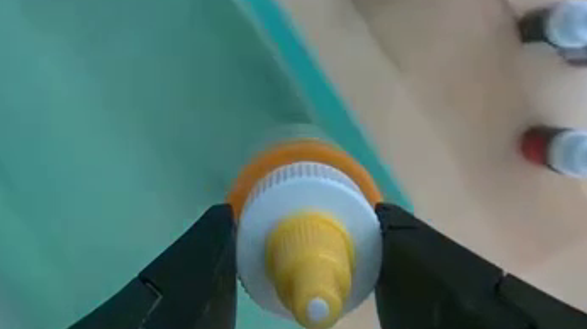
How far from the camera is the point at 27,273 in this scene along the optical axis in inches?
9.83

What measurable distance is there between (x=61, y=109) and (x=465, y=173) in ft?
0.596

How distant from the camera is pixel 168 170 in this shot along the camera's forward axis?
0.245 meters

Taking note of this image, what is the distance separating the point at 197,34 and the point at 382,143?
94 mm

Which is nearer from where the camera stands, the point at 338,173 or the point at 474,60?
the point at 338,173

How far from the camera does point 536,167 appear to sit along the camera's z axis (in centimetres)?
25.1

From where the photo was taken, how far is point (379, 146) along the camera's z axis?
248mm

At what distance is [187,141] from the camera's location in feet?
0.800

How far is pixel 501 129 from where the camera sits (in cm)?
24.9

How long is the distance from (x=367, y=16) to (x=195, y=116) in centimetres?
8.6

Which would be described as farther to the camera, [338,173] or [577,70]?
[577,70]

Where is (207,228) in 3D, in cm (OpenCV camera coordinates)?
(-1.4, 1.0, 9.2)

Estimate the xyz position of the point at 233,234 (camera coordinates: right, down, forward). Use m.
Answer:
(-0.010, 0.012, 0.092)

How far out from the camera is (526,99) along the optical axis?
247 millimetres

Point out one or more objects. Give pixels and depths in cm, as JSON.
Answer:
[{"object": "white collar", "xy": [262, 233], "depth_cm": 10.0}]

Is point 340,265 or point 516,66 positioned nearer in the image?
point 340,265

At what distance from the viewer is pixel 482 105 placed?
0.247 meters

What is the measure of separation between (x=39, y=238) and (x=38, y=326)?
0.042 m
